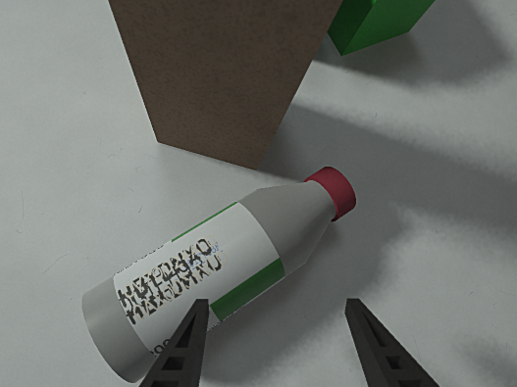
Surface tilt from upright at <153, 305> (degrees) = 87
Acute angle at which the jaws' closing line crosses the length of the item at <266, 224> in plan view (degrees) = 33
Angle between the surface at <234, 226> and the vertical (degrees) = 62
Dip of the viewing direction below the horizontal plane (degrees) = 72
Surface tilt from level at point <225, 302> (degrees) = 40
